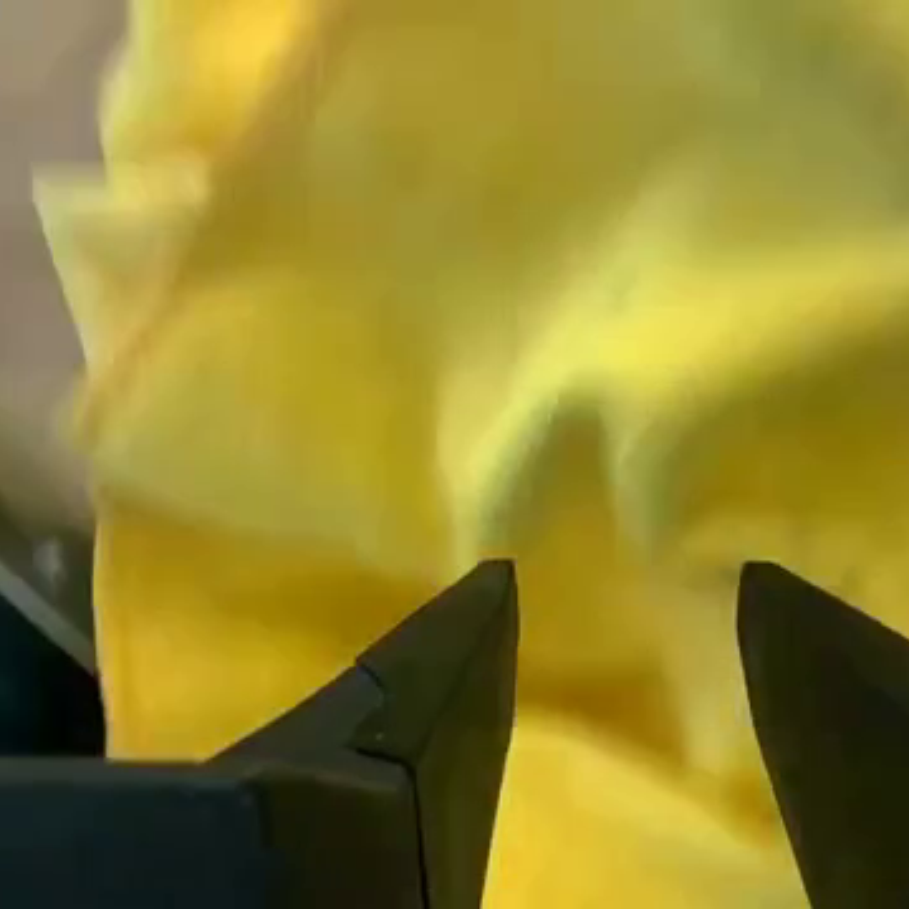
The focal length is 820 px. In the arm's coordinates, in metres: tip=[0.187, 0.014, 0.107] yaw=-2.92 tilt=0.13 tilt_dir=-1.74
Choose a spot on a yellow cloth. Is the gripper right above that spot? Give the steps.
Yellow cloth: pixel (539, 268)
Where the gripper would land: (580, 434)
Offset right in the image ≈ -0.011 m
Offset up in the image ≈ 0.045 m
Image right, in the arm's axes = (cos(yaw), sin(yaw)) = (cos(-2.92), sin(-2.92)) = (-0.976, -0.220)
Image up, in the arm's axes = (-sin(yaw), cos(yaw)) = (0.220, -0.976)
Move = offset right · image right + offset up · image up = -0.011 · (-0.976, -0.220) + 0.045 · (0.220, -0.976) = (0.021, -0.042) m
Target = tip + move = (0.187, 0.014) + (0.021, -0.042) = (0.208, -0.028) m
Length of the move = √(0.021² + (-0.042)²) = 0.047 m
Lined up (within 0.02 m)? 0.047 ≥ 0.02, so no
